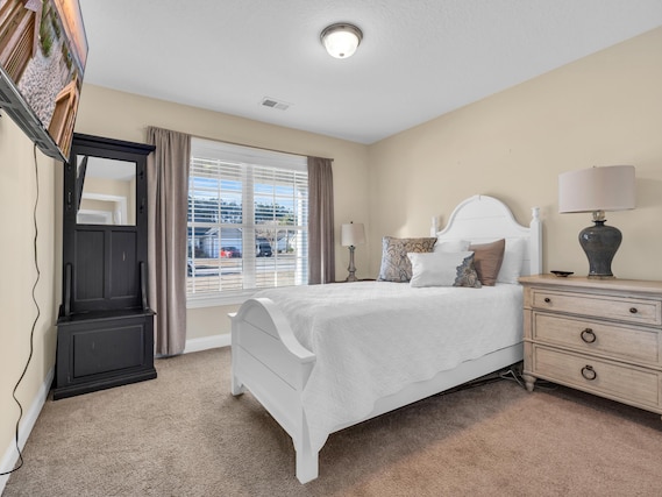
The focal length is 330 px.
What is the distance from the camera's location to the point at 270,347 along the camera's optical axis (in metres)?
1.86

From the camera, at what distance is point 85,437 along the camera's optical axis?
1.86 metres

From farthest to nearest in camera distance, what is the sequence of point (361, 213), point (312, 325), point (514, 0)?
point (361, 213)
point (514, 0)
point (312, 325)

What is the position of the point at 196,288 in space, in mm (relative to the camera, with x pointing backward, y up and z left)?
(-3485, -415, 1420)

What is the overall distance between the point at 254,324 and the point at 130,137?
2.32m

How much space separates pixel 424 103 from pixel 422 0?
4.84ft

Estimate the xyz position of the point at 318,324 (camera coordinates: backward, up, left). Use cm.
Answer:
(-163, -37, 6)

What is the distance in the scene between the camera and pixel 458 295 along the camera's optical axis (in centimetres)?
232

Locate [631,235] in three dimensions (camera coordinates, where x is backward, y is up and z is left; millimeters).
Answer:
(-2382, 90, -2109)

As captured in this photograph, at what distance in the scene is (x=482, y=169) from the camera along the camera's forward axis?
3.36 meters

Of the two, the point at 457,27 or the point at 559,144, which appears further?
the point at 559,144

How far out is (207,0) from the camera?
6.47ft

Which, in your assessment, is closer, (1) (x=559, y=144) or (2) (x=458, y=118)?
(1) (x=559, y=144)

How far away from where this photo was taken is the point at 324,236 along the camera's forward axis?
4.24 m

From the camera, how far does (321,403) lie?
1530 millimetres

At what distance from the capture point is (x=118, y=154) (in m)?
2.88

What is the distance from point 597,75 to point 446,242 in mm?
1726

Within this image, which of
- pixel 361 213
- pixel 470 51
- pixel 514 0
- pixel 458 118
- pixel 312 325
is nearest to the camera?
pixel 312 325

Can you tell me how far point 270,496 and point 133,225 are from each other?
249 centimetres

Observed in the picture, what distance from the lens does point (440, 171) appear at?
3774 mm

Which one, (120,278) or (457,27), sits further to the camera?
(120,278)

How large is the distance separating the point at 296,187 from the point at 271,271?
109 centimetres

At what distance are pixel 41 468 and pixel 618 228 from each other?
3.74 metres
